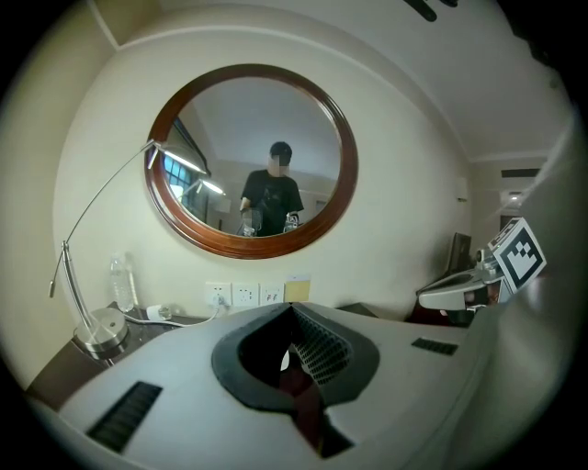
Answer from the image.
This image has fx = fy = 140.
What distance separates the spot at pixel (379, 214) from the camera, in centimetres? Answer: 60.8
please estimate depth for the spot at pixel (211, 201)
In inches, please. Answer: 15.4
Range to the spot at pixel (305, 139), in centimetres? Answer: 46.0
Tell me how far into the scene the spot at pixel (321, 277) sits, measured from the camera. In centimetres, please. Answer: 54.3
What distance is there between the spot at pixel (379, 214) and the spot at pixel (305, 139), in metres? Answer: 0.482
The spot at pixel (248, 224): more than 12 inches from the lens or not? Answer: Yes.
